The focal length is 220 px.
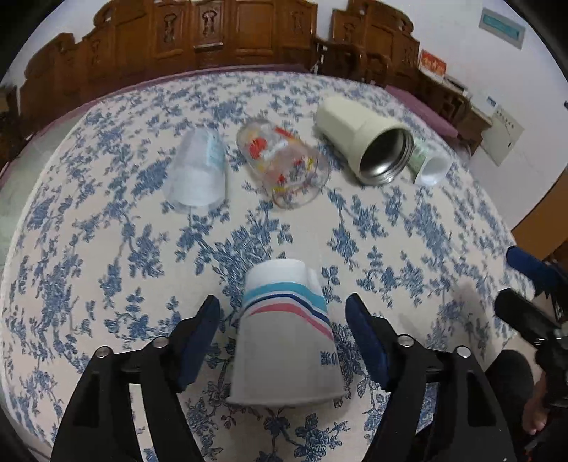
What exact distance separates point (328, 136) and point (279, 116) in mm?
113

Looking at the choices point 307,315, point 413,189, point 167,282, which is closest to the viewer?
point 307,315

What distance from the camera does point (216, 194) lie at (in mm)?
203

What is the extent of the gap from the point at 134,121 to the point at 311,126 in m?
0.343

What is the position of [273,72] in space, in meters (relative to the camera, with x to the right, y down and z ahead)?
(-0.031, -0.497, 0.502)

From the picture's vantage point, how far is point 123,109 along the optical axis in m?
0.337

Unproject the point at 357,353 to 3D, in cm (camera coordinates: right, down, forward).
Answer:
(6.1, 9.2, 15.5)

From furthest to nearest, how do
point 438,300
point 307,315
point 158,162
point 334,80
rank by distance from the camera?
point 334,80 > point 158,162 > point 438,300 > point 307,315

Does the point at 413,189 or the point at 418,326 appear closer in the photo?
the point at 418,326

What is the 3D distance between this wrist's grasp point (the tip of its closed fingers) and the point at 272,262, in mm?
24

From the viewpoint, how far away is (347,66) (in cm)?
64.4

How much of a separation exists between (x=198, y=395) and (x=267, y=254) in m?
0.133

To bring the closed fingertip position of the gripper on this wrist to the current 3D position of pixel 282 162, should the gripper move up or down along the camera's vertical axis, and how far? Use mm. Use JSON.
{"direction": "up", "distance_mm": 104}

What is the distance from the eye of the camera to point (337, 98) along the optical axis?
0.264 metres

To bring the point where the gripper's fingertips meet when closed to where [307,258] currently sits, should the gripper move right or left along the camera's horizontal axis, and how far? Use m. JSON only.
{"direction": "right", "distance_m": 0.022}

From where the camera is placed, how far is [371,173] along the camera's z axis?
25.8cm

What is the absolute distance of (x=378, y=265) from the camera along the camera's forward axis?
20.2 centimetres

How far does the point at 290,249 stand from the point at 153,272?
128 mm

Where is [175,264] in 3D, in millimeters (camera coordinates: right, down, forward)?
(-96, 20, 176)

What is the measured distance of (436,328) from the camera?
17.1 centimetres

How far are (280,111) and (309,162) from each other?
21.0 centimetres

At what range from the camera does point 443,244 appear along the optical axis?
23.0 centimetres

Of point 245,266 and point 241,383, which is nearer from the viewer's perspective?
point 241,383

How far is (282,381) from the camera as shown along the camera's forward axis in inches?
3.47

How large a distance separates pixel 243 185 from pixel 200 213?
58mm

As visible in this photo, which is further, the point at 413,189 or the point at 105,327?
the point at 413,189

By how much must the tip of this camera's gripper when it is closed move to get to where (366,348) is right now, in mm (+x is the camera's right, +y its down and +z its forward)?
(37, 13, -46)
